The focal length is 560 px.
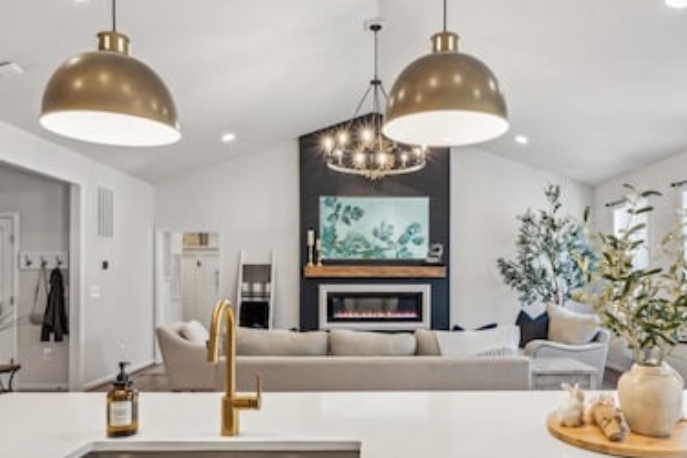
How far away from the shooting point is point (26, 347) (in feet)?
20.0

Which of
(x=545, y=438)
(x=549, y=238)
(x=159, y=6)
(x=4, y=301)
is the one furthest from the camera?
(x=549, y=238)

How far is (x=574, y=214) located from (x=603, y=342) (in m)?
3.33

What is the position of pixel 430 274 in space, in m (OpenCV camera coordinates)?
(1.22, 0.65, 7.78)

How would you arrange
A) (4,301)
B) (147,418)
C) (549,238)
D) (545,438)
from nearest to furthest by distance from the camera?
(545,438) < (147,418) < (4,301) < (549,238)

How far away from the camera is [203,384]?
434 centimetres

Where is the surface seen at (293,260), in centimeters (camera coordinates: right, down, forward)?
(-70, 46, 810)

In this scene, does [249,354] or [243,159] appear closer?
[249,354]

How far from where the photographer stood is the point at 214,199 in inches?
322

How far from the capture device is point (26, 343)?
6082 mm

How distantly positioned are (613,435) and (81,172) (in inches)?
234

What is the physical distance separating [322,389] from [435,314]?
14.3ft

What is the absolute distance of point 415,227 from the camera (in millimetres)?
7973

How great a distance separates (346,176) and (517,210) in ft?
8.42

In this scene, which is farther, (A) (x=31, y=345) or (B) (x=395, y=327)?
(B) (x=395, y=327)

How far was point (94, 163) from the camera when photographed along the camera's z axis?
20.9 ft

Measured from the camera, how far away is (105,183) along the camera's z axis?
6.63 metres

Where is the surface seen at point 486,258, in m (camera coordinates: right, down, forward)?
(2.11, 0.44, 8.13)

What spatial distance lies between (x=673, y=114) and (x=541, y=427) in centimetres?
469

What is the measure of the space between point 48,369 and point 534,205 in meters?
6.53

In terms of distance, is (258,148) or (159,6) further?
(258,148)

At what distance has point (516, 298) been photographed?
7959 mm

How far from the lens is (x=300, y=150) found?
8231 millimetres
